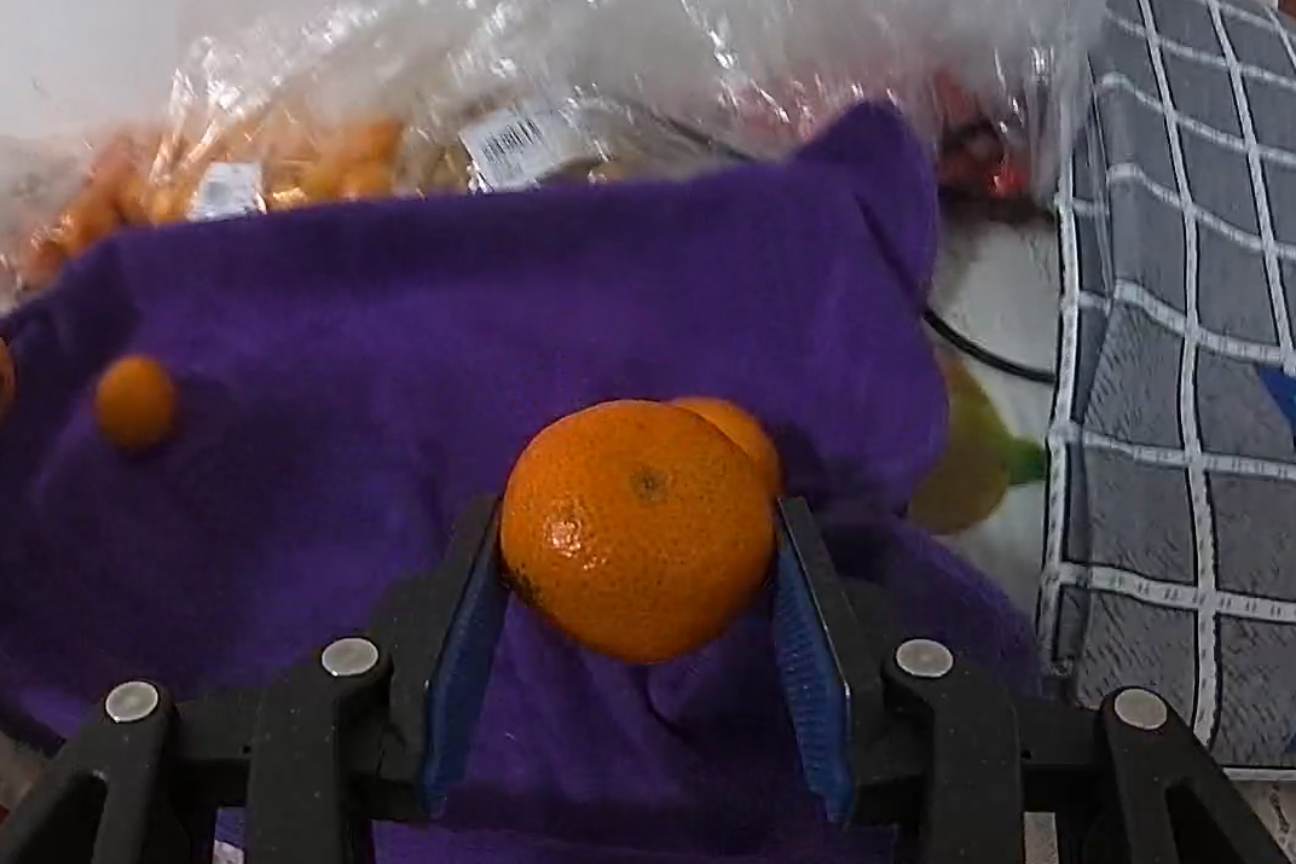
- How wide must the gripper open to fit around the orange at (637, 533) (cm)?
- About 4.0 cm, judging by the image.
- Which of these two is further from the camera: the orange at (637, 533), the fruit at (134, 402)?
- It's the fruit.
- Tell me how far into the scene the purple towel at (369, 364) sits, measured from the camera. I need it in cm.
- Around 24.7 cm.
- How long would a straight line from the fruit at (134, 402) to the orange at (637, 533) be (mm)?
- About 206 mm apart.
